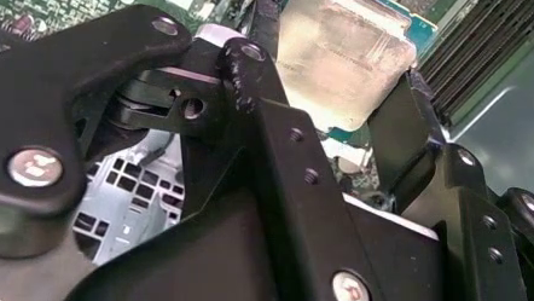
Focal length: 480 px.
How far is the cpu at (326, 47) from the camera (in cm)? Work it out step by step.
True size ≈ 4.1 cm
Opposite edges: (279, 20), (393, 86)
Apparent size = √((393 − 279)² + (86 − 20)²) = 132 px
Depth = focal length × true size / apparent size = 480 × 4.1 / 132 = 14.9 cm
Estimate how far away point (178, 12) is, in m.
0.267
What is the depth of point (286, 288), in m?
0.063
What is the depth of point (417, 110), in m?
0.136
